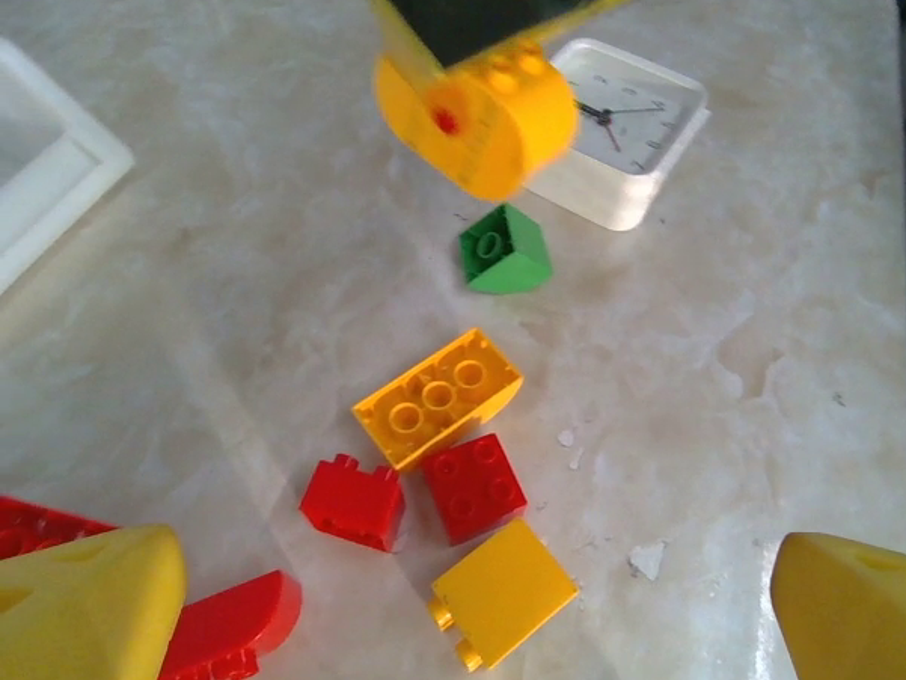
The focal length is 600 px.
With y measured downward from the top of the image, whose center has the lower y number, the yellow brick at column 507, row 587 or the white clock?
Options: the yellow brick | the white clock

the white clock

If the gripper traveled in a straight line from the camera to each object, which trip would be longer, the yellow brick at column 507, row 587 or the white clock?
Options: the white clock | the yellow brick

the white clock

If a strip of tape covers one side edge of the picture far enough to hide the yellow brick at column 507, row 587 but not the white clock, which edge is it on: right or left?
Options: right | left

left

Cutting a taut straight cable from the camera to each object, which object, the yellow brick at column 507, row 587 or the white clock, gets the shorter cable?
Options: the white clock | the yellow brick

the yellow brick

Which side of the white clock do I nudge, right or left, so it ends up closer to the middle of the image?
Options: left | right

right

